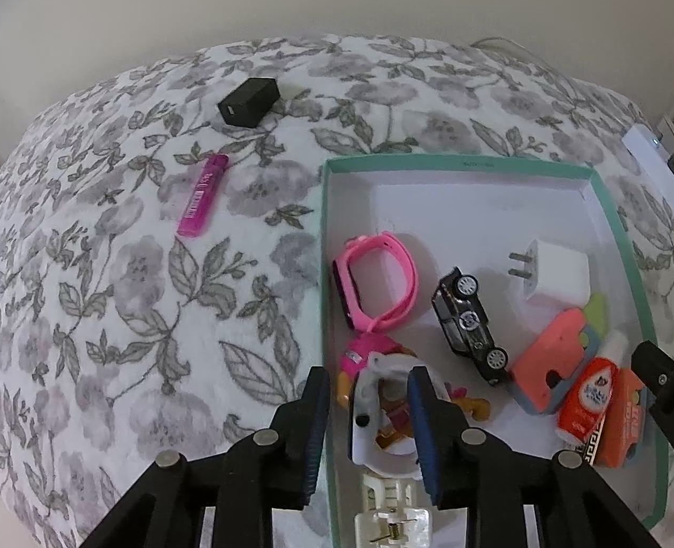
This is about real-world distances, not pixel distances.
The estimated distance from pixel (295, 220) to pixel (439, 72) is 0.258 meters.
Depth-wise, pixel (609, 93) exceeds pixel (237, 283) by 0.082 meters.
Pixel (498, 258) sits 0.215 meters from the camera.
Pixel (609, 93) and pixel (455, 522) are 0.584 meters apart.
The camera is separated from pixel (360, 386) by 0.138 meters.
In this image, the depth of pixel (455, 522) is roughly 0.146 meters.
